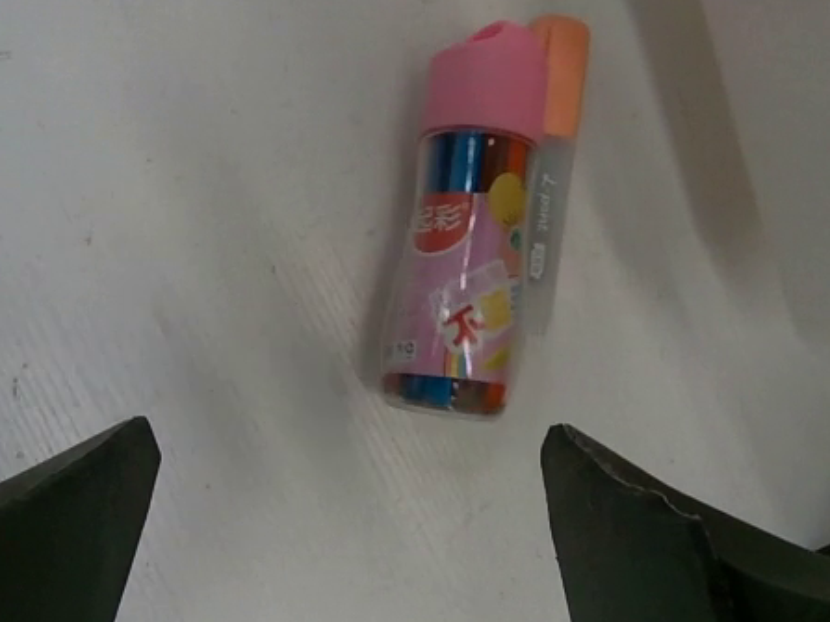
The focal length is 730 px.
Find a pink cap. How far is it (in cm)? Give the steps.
Pixel: (485, 82)
Opposite edges: (428, 73), (545, 84)
Apparent size = sqrt((545 - 428)**2 + (84 - 73)**2) = 118 px
Physical size ~ 3.9 cm
Distance from the camera = focal length * physical size / apparent size = 730 * 3.9 / 118 = 24.1 cm
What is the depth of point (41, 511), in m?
0.100
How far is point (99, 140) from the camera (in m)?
0.246
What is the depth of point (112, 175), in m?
0.248
